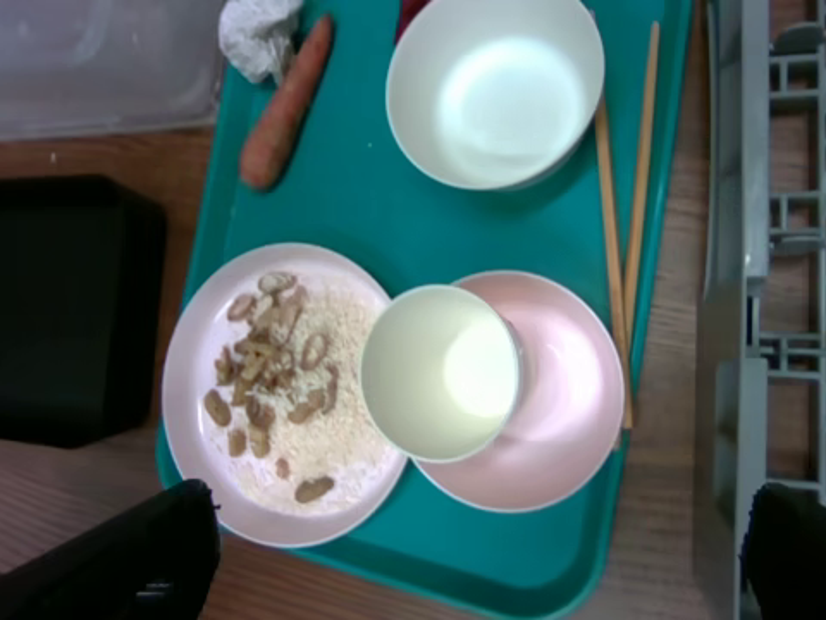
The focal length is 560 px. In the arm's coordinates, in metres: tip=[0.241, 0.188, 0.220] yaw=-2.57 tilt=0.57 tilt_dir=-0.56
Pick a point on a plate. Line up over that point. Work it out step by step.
Plate: pixel (544, 457)
Spot straight below the gripper: (585, 403)
Offset right in the image: about -0.021 m
Offset up in the image: about -0.029 m
Image right, in the arm's axes = (cos(yaw), sin(yaw)) = (cos(-2.57), sin(-2.57)) = (-0.841, -0.541)
Image up, in the arm's axes = (-sin(yaw), cos(yaw)) = (0.541, -0.841)
Move = offset right * image right + offset up * image up = -0.021 * (-0.841, -0.541) + (-0.029) * (0.541, -0.841) = (0.002, 0.036) m
Goal = tip + move = (0.241, 0.188) + (0.002, 0.036) = (0.243, 0.224) m
Length of the move = sqrt(0.002^2 + 0.036^2) = 0.036 m
Lined up before the move (within 0.02 m)? 0.036 >= 0.02, so no
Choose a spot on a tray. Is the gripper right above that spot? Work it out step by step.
Tray: pixel (510, 565)
Spot straight below the gripper: (585, 403)
Offset right in the image: about -0.043 m
Offset up in the image: about -0.095 m
Image right, in the arm's axes = (cos(yaw), sin(yaw)) = (cos(-2.57), sin(-2.57)) = (-0.841, -0.541)
Image up, in the arm's axes = (-sin(yaw), cos(yaw)) = (0.541, -0.841)
Move = offset right * image right + offset up * image up = -0.043 * (-0.841, -0.541) + (-0.095) * (0.541, -0.841) = (-0.015, 0.103) m
Goal = tip + move = (0.241, 0.188) + (-0.015, 0.103) = (0.226, 0.291) m
Length of the move = sqrt((-0.015)^2 + 0.103^2) = 0.104 m
Lined up (within 0.02 m)? 0.104 >= 0.02, so no
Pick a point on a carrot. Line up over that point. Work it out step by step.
Carrot: pixel (269, 145)
Spot straight below the gripper: (585, 403)
Offset right in the image: about -0.200 m
Offset up in the image: about 0.158 m
Image right, in the arm's axes = (cos(yaw), sin(yaw)) = (cos(-2.57), sin(-2.57)) = (-0.841, -0.541)
Image up, in the arm's axes = (-sin(yaw), cos(yaw)) = (0.541, -0.841)
Move = offset right * image right + offset up * image up = -0.200 * (-0.841, -0.541) + 0.158 * (0.541, -0.841) = (0.254, -0.025) m
Goal = tip + move = (0.241, 0.188) + (0.254, -0.025) = (0.495, 0.163) m
Length of the move = sqrt(0.254^2 + (-0.025)^2) = 0.255 m
Lined up before the move (within 0.02 m)? 0.255 >= 0.02, so no
